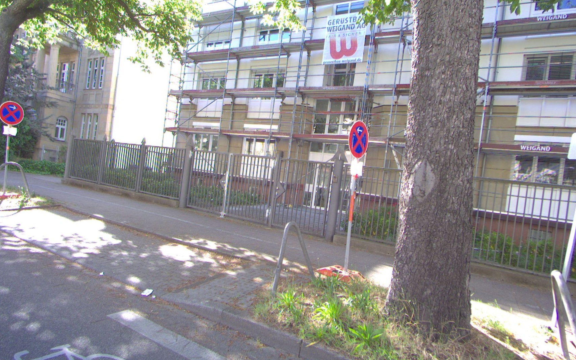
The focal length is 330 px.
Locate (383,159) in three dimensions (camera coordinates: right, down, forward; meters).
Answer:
(3.99, -0.83, 13.74)

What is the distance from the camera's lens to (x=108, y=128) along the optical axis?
78.4ft

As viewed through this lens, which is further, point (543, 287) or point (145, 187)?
point (145, 187)

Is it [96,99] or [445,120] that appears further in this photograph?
[96,99]

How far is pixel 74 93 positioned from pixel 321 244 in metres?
26.4

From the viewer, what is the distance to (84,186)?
45.9 ft

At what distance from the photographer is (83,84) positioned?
25.5 metres

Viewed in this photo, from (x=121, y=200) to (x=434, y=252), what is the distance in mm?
11393

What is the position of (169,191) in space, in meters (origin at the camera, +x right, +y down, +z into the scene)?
(-4.29, 0.40, 12.05)

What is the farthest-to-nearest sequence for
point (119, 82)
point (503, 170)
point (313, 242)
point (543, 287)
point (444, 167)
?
point (119, 82), point (503, 170), point (313, 242), point (543, 287), point (444, 167)

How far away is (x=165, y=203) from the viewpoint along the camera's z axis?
11463 mm

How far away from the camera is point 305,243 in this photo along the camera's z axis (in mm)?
7932

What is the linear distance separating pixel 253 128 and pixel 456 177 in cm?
1473

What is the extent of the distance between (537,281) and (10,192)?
13426 mm

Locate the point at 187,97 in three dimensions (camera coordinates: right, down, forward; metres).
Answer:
(-5.81, -4.57, 19.16)

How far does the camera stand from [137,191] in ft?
40.8

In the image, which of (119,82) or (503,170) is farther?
(119,82)

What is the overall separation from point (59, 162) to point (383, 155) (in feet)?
71.2

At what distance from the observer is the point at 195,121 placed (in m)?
19.3

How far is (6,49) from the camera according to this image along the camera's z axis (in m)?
9.77

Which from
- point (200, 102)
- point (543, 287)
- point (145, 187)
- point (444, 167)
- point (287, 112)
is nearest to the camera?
point (444, 167)

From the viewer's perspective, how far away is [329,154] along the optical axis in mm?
15594

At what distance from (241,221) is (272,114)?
21.6ft
